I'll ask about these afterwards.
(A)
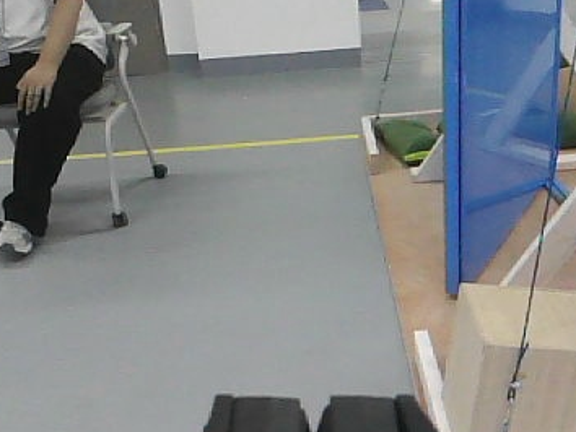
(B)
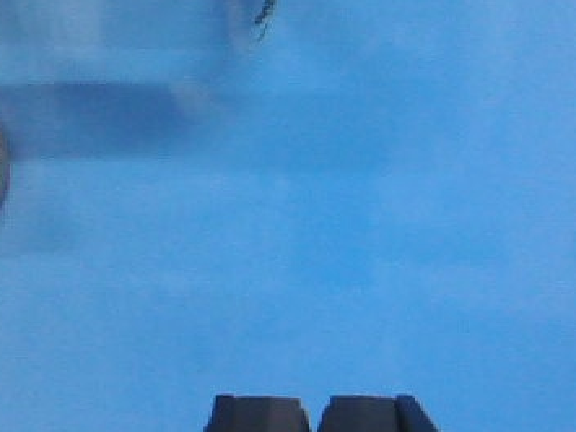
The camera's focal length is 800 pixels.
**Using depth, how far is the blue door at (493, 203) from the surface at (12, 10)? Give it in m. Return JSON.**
{"result_m": 0.20}

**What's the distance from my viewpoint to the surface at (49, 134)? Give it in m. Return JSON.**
{"result_m": 0.33}

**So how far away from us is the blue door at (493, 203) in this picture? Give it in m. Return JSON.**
{"result_m": 0.32}

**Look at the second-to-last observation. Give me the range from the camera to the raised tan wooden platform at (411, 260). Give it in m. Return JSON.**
{"result_m": 2.33}

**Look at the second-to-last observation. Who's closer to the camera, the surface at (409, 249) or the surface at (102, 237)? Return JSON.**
{"result": "surface at (409, 249)"}

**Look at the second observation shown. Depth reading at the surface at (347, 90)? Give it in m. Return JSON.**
{"result_m": 0.31}

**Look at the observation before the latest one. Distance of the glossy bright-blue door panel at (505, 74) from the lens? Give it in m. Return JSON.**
{"result_m": 2.25}

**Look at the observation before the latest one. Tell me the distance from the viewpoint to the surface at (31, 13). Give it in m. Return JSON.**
{"result_m": 2.60}

